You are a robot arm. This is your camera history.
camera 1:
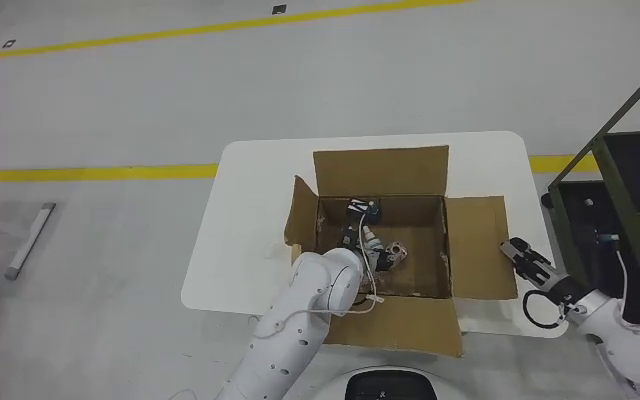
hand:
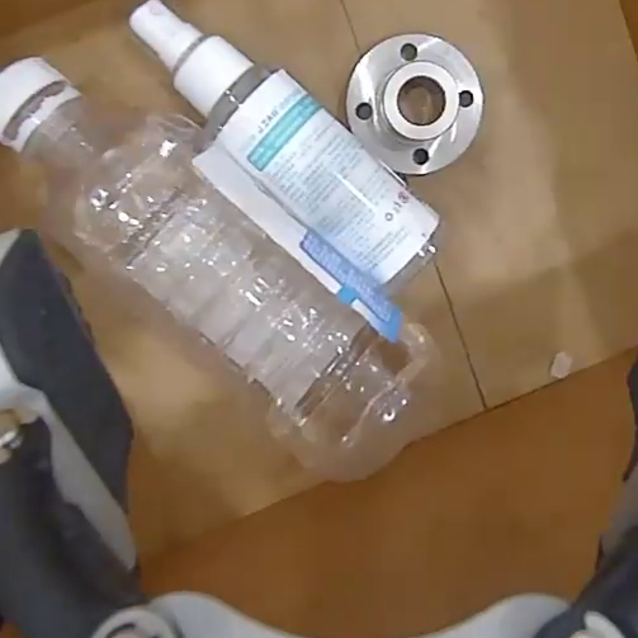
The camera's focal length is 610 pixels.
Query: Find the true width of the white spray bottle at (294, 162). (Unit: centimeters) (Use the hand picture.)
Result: A grasp on the white spray bottle at (294, 162) requires a jaw opening of about 3.6 cm.
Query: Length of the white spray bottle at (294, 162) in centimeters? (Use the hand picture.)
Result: Based on the photo, the length of the white spray bottle at (294, 162) is estimated at 14.3 cm.
